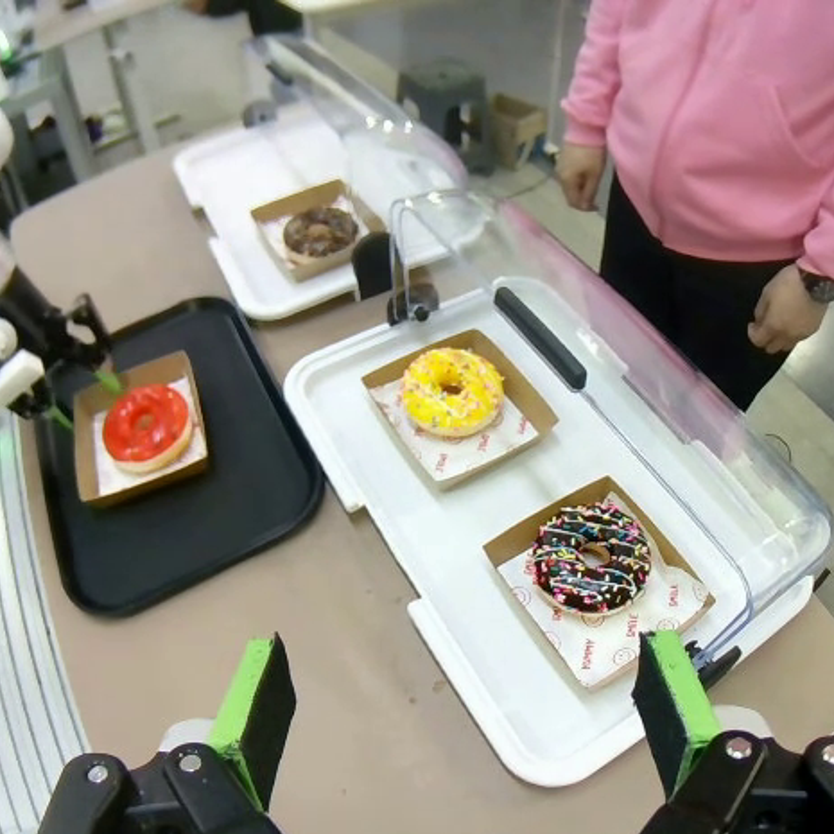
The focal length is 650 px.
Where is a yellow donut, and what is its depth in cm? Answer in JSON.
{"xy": [451, 386], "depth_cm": 60.3}
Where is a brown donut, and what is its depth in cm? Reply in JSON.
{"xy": [321, 232], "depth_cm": 73.4}
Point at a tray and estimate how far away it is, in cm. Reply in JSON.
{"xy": [128, 556], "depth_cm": 51.0}
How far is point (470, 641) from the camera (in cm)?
48.1
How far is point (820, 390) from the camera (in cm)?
190.4
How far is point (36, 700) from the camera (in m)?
0.534
